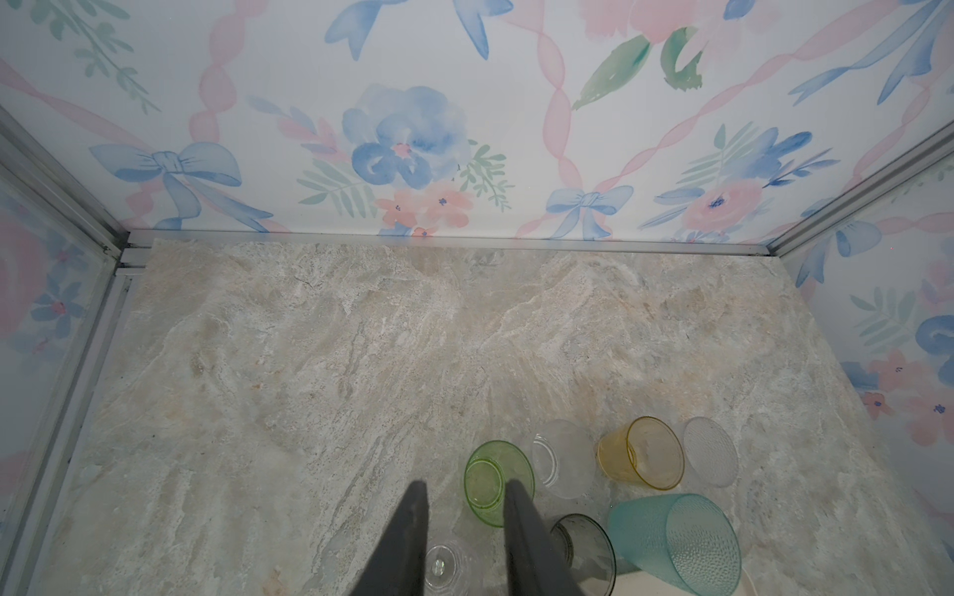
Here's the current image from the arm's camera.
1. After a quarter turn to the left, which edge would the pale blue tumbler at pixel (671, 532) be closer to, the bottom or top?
Top.
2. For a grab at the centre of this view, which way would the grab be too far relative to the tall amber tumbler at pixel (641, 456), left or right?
Left.
